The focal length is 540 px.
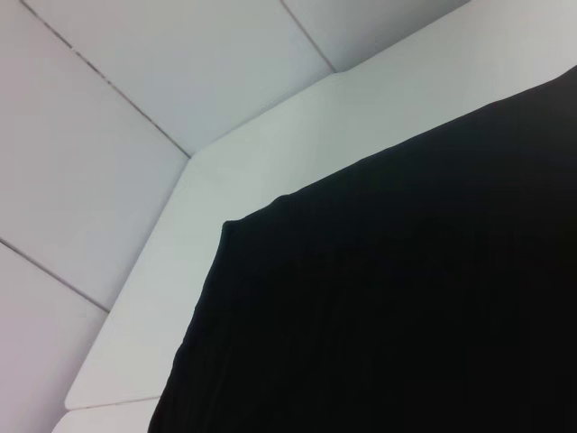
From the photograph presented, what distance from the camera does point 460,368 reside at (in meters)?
0.419

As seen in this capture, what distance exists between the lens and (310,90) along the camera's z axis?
96.1cm

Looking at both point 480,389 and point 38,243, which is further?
point 38,243

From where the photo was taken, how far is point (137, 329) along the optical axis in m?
0.822

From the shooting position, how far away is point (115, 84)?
3.428ft

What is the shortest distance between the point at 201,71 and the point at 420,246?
621 millimetres

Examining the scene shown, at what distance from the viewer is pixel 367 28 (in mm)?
876

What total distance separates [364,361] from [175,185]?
2.366 ft

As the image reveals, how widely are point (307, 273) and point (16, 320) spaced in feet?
1.586

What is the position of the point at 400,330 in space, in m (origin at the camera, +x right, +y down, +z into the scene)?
(0.094, 0.098, 0.480)

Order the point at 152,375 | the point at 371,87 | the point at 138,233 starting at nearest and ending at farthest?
the point at 152,375 < the point at 371,87 < the point at 138,233

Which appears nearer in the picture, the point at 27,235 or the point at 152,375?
the point at 152,375

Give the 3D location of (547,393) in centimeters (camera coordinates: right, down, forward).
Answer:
(16.8, 11.6, 36.5)

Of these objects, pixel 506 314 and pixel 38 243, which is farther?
pixel 38 243

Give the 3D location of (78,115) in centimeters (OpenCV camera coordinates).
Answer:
(-38.4, -18.4, 98.5)

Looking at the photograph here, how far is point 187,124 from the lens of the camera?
43.22 inches

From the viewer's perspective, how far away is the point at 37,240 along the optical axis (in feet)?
2.878

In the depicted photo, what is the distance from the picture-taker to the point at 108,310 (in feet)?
3.079

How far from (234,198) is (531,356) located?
0.579 metres

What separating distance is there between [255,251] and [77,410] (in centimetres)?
34.7

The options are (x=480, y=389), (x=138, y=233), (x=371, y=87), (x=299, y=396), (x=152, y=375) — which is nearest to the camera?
(x=480, y=389)

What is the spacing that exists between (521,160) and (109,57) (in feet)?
2.528

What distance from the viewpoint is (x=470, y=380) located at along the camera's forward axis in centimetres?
40.8
